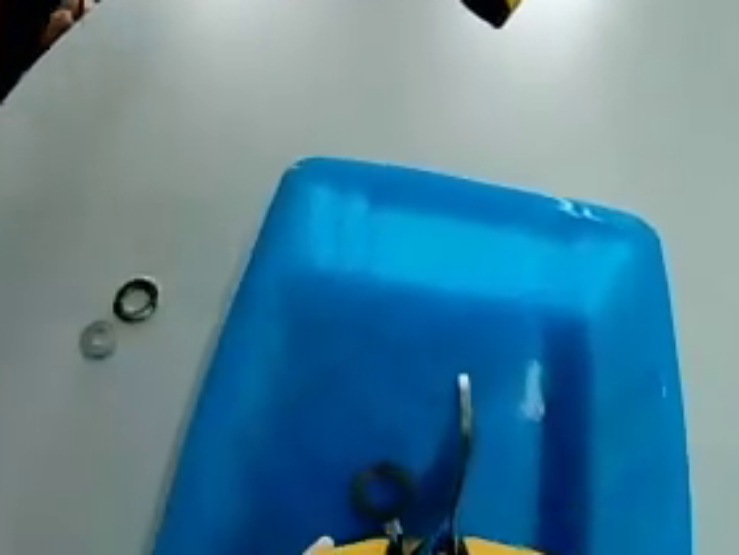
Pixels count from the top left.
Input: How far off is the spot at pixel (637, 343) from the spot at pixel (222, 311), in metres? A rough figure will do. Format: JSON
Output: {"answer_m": 0.14}
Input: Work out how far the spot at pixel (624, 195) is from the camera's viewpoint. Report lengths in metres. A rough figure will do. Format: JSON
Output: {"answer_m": 0.25}
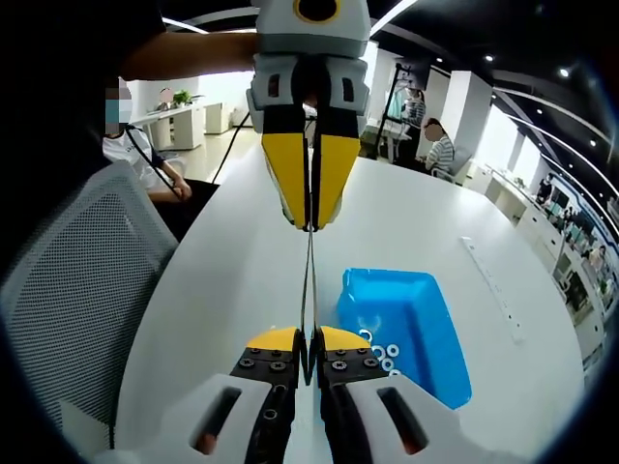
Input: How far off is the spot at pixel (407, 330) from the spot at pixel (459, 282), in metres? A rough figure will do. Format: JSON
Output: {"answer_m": 0.17}
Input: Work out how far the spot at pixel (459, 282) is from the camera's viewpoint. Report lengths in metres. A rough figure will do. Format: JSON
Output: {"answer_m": 0.29}
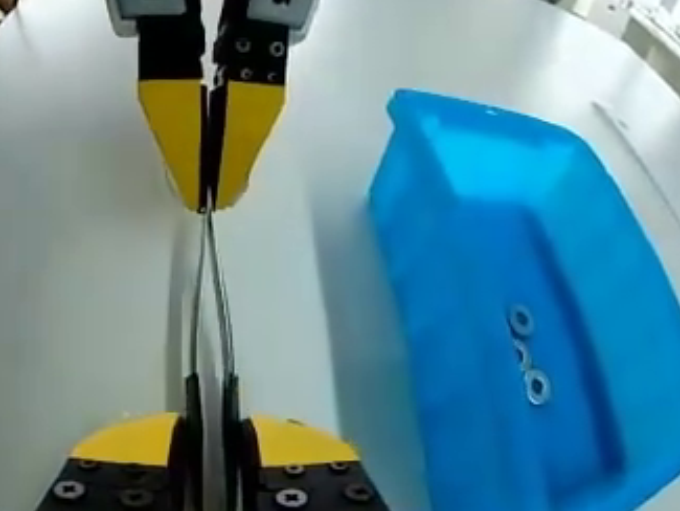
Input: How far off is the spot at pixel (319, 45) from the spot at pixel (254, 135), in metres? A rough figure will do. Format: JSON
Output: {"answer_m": 0.19}
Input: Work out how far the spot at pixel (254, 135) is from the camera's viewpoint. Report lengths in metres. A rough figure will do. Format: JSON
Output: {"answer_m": 0.14}
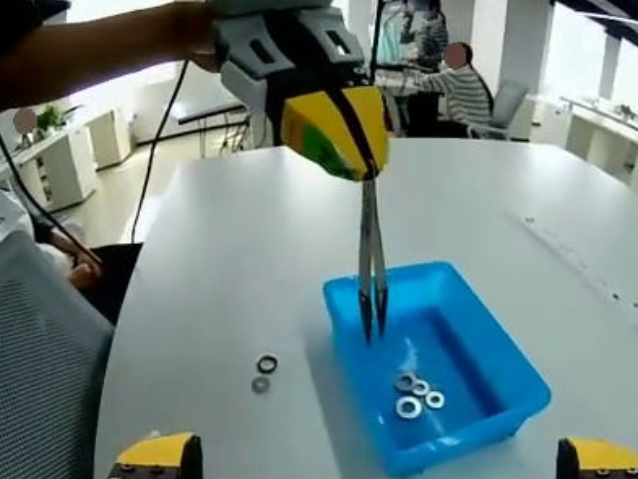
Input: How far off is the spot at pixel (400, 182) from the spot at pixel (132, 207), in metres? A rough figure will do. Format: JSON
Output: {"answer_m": 2.49}
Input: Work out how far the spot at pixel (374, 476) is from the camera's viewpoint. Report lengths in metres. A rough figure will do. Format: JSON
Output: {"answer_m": 0.19}
